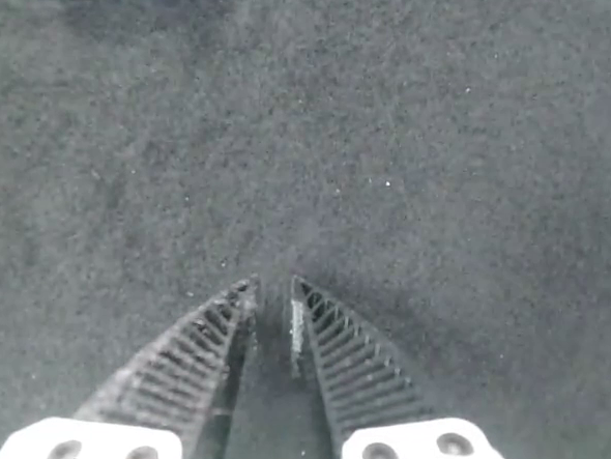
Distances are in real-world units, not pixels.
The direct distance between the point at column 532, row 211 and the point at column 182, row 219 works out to 107 mm.
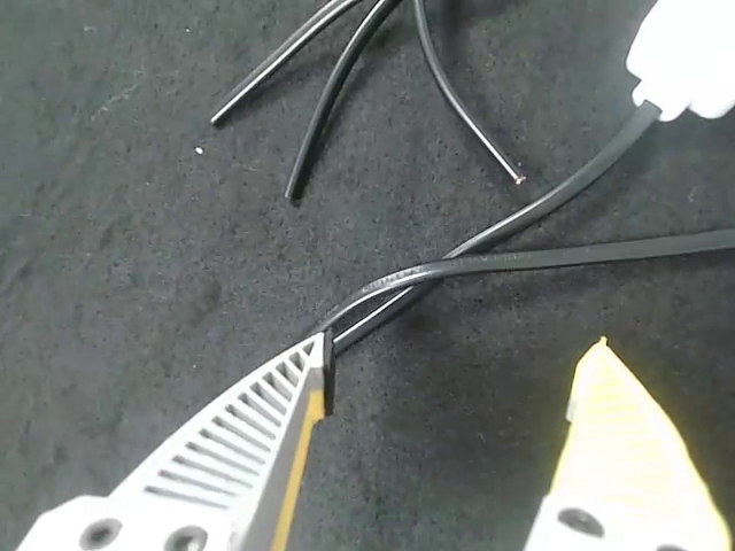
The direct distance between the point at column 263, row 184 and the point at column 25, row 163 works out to 89 mm.
